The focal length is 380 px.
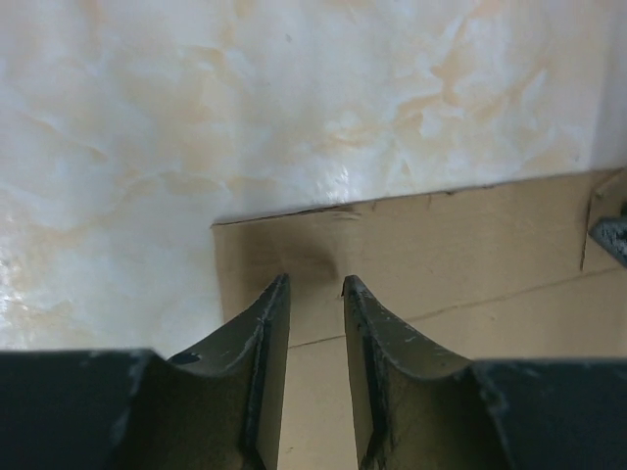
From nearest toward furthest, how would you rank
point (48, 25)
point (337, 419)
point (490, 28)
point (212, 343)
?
point (212, 343), point (48, 25), point (490, 28), point (337, 419)

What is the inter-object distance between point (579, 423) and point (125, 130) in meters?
0.136

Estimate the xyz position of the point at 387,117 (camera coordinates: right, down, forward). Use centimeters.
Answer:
(2.8, -4.7, 15.3)

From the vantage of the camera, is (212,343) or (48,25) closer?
(212,343)

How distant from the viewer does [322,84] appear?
0.463 feet

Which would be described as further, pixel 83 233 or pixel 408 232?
pixel 408 232

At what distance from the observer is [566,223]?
0.654 feet

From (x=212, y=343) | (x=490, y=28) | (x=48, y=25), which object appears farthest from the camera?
(x=490, y=28)

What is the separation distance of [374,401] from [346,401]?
0.411ft

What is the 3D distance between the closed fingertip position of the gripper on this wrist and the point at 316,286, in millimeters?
13

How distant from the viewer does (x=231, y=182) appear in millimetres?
140

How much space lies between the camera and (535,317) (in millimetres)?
210

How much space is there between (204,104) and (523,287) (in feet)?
0.586

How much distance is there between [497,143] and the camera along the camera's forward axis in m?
0.173

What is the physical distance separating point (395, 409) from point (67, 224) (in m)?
0.123

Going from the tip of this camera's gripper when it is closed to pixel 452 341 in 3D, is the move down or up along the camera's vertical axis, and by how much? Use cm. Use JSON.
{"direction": "down", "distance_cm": 3.5}

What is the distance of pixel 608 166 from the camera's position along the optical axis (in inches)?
7.84

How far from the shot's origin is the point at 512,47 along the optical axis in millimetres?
163

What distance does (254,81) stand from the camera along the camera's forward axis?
0.437ft

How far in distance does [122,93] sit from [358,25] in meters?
0.085

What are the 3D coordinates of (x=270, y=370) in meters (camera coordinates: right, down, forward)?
(-0.011, 0.032, 0.089)

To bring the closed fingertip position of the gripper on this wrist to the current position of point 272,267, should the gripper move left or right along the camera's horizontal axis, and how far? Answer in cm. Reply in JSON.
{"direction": "left", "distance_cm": 1.9}

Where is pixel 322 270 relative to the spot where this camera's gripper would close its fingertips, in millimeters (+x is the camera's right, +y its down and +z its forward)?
(1, -4, 12)

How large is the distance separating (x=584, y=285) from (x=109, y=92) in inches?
9.79

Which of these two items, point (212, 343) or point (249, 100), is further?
point (249, 100)

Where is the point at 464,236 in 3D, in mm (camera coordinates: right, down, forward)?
(69, 0, 180)

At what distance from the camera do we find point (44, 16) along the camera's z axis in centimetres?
11.1
